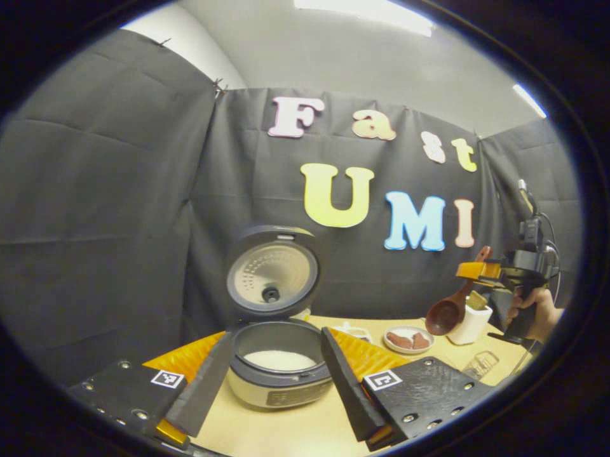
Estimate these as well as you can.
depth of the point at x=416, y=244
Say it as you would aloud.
ninety-three centimetres
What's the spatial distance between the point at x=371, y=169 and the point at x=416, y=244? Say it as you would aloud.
forty-nine centimetres
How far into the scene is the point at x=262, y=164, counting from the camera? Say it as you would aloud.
ninety-three centimetres
